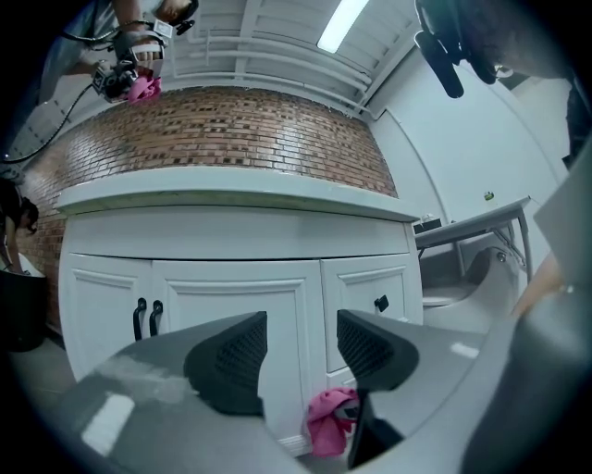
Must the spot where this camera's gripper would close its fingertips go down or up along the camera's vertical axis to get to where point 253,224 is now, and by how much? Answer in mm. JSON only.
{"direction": "up", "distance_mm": 76}

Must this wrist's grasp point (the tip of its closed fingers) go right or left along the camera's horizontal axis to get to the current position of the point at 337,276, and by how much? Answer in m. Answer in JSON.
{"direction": "right", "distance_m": 0.064}

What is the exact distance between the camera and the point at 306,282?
0.759ft

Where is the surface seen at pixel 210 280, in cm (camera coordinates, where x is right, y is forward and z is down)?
(-13.4, 18.8, 6.6)

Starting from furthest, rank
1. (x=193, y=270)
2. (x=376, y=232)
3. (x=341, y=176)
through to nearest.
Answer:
(x=341, y=176)
(x=376, y=232)
(x=193, y=270)

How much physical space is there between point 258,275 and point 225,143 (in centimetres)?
99.2

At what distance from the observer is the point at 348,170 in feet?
3.608

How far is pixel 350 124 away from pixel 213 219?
192.6cm

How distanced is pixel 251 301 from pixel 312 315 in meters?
0.104

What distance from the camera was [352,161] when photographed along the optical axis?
116.0 cm

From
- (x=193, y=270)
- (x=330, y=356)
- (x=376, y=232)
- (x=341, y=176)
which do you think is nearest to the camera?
(x=193, y=270)

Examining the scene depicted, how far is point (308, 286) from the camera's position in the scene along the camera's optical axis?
0.757 feet

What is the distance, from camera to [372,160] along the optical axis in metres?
1.291

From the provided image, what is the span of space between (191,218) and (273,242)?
147 millimetres

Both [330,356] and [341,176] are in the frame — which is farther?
[341,176]

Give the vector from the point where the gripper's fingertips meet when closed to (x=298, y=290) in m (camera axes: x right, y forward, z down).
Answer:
(-0.008, 0.115, 0.034)

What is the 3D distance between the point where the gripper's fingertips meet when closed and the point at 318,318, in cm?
14.3

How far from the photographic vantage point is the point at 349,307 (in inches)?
9.72

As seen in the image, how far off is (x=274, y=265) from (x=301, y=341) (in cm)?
13.8

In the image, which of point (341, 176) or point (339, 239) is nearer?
point (339, 239)

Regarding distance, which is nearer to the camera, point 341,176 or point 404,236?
point 404,236

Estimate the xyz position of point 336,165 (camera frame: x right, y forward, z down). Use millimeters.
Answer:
(316, 1060, -604)

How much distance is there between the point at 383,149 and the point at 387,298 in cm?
188.2

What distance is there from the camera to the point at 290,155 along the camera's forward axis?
0.922m

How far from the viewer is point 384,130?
1.334 m

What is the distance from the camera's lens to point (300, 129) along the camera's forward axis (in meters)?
1.036

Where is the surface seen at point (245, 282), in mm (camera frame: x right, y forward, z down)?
(-81, 203, 70)
